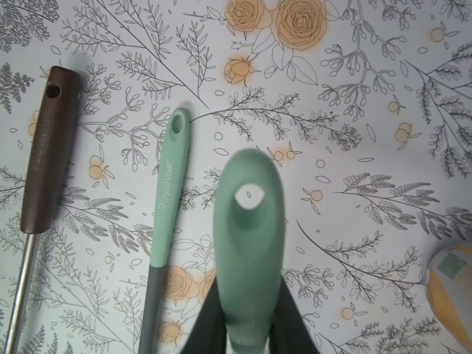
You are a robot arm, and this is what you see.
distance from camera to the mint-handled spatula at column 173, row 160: 170mm.
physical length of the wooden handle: 117mm.
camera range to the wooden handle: 163mm.
